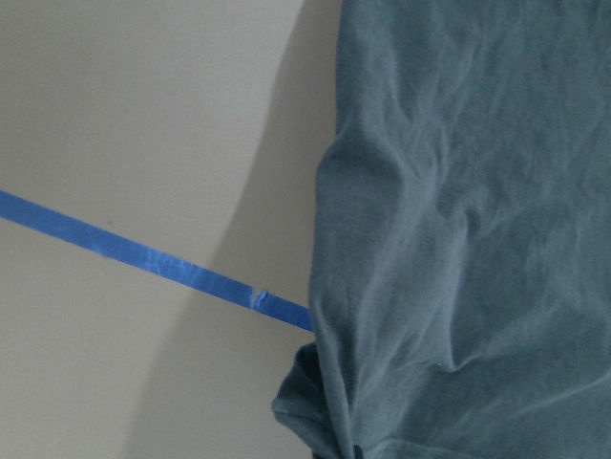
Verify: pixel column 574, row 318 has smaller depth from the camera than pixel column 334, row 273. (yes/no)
no
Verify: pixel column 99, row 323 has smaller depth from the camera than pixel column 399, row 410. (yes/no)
yes
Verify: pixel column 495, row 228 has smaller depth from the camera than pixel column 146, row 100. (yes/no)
no
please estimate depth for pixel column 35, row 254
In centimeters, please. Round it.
18 centimetres
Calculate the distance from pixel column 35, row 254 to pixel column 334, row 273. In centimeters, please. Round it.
12 centimetres
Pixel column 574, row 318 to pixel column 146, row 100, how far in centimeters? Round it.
25 centimetres
